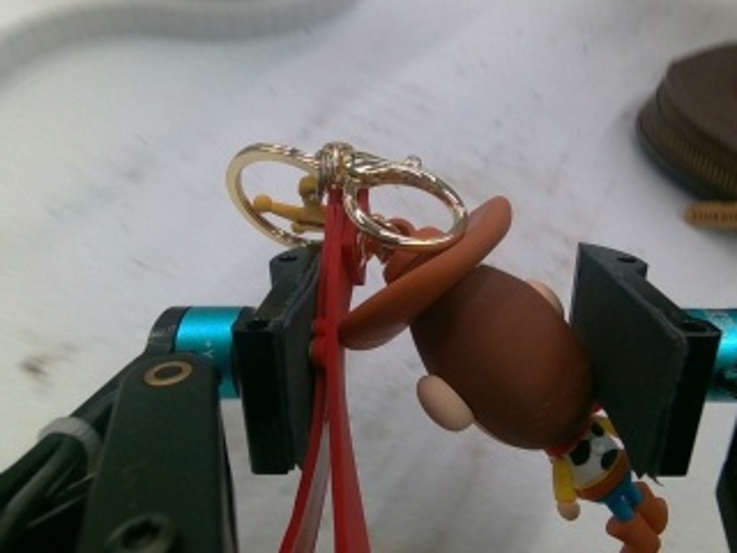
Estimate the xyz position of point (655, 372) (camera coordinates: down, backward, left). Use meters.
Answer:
(0.014, -0.072, -0.043)

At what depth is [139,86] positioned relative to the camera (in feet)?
0.72

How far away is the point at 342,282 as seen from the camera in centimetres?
10.0

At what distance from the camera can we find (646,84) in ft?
0.82

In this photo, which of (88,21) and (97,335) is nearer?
(97,335)

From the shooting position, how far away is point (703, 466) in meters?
0.14

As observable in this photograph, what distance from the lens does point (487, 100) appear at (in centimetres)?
23.2

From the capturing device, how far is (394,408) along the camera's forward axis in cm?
14.8

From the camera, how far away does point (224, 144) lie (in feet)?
0.67

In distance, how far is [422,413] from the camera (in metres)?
0.15

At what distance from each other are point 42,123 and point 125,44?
0.188 feet

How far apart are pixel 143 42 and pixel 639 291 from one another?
0.24 meters

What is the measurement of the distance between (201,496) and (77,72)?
22.7 cm

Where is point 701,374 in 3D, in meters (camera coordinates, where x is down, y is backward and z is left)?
(0.014, -0.068, -0.048)

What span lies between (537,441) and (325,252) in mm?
53

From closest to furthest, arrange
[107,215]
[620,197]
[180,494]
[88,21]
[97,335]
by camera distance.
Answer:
[180,494]
[97,335]
[107,215]
[620,197]
[88,21]

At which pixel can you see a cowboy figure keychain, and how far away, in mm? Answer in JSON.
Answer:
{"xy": [503, 351], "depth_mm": 86}

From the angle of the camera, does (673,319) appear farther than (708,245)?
No
